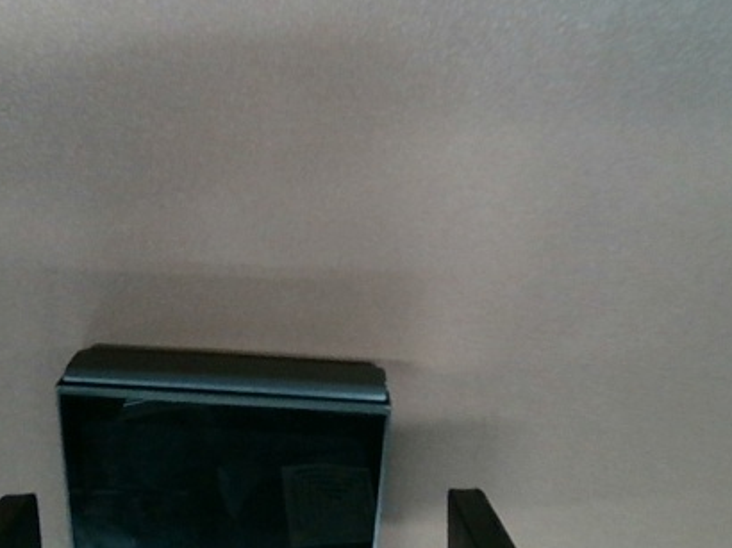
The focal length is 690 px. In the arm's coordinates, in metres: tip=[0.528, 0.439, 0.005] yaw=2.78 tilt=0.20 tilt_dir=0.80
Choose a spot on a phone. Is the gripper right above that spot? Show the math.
Phone: pixel (224, 472)
Going straight down, the gripper lands at: (244, 504)
Offset right in the image ~ -0.003 m
Offset up in the image ~ 0.017 m
Image right, in the arm's axes = (cos(yaw), sin(yaw)) = (cos(2.78), sin(2.78)) = (-0.935, 0.354)
Image up, in the arm's axes = (-sin(yaw), cos(yaw)) = (-0.354, -0.935)
Move = offset right * image right + offset up * image up = -0.003 * (-0.935, 0.354) + 0.017 * (-0.354, -0.935) = (-0.003, -0.017) m
Target = tip + move = (0.528, 0.439) + (-0.003, -0.017) = (0.525, 0.422) m
Length of the move = sqrt((-0.003)**2 + (-0.017)**2) = 0.017 m
Lined up (within 0.02 m)? 0.017 < 0.02, so yes
